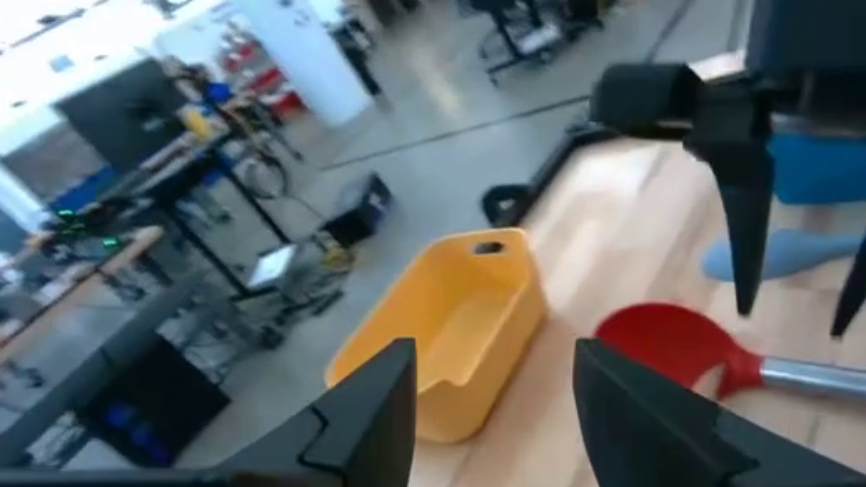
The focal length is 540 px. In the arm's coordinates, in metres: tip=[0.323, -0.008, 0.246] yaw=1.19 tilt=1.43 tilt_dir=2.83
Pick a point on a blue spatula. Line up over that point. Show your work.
Blue spatula: pixel (800, 251)
Spot straight below the gripper: below the picture
Error right in the picture ≈ 0.182 m
Error up in the picture ≈ 0.274 m
Picture right, in the arm's axes = (cos(yaw), sin(yaw)) = (cos(1.19), sin(1.19)) = (0.372, 0.928)
Picture up, in the arm's axes = (-sin(yaw), cos(yaw)) = (-0.928, 0.372)
Move = error right × picture right + error up × picture up = 0.182 × (0.372, 0.928) + 0.274 × (-0.928, 0.372) = (-0.187, 0.271) m
New position = tip + move = (0.323, -0.008) + (-0.187, 0.271) = (0.136, 0.263) m
Length of the move = √((-0.187)² + 0.271²) = 0.329 m
Lined up to begin with (within 0.02 m)? 0.329 ≥ 0.02, so no
